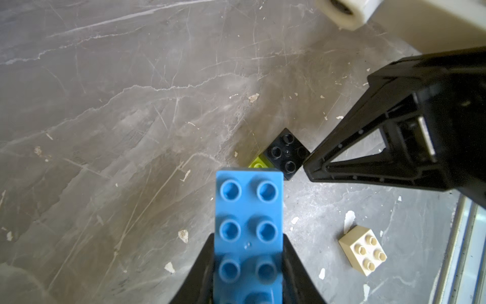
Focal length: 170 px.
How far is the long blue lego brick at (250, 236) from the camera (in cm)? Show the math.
Real size ≈ 3.1 cm
Edge pixels: (214, 236), (282, 236)
Apparent size = 282 − 214 = 68 px
Depth = focal length × real size ÷ apparent size = 170 × 3.1 ÷ 68 = 7.8 cm
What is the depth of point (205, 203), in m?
0.184
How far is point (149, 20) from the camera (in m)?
0.218
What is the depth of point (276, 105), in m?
0.218
